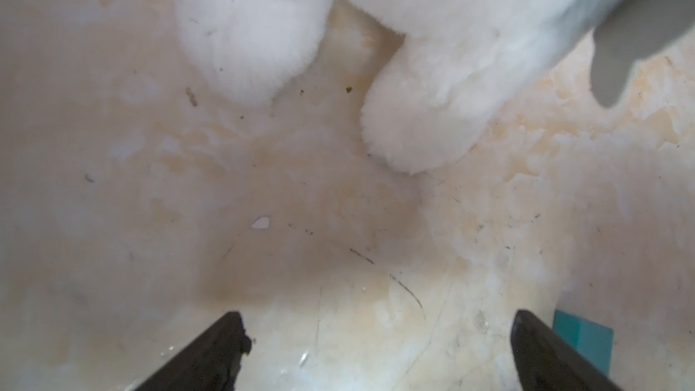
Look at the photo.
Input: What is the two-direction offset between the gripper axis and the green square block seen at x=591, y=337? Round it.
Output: right: 0.12 m and down: 0.06 m
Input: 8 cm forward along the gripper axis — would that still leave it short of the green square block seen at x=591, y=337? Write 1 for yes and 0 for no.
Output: 0
